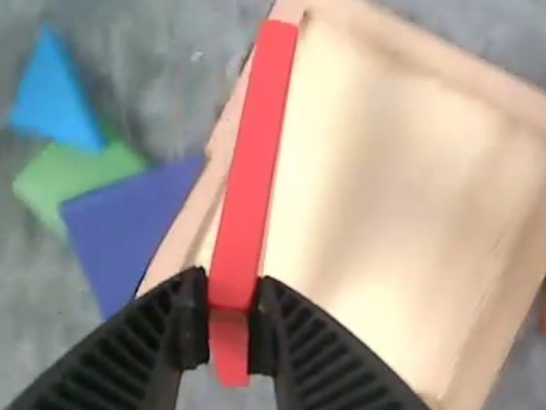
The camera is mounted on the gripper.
Prompt: Looking at this photo, what's the depth of pixel (491, 180)? Use a full sentence.
Response: Seen from the camera, pixel (491, 180) lies at a depth of 22.6 cm.

Prompt: Looking at this photo, what's the depth of the square wooden tray at (539, 128)? Use a full sentence.
Response: Seen from the camera, the square wooden tray at (539, 128) lies at a depth of 22.5 cm.

Prompt: Looking at this photo, what's the depth of pixel (13, 91)? Use a full sentence.
Response: Seen from the camera, pixel (13, 91) lies at a depth of 22.2 cm.

Prompt: Looking at this photo, what's the depth of pixel (18, 164)? Use a full sentence.
Response: Seen from the camera, pixel (18, 164) lies at a depth of 22.3 cm.

